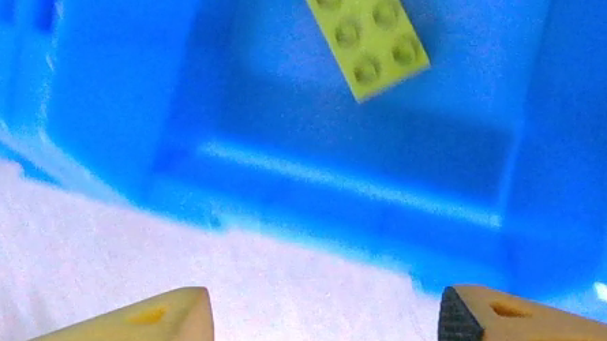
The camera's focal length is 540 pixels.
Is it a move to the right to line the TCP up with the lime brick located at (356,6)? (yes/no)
yes
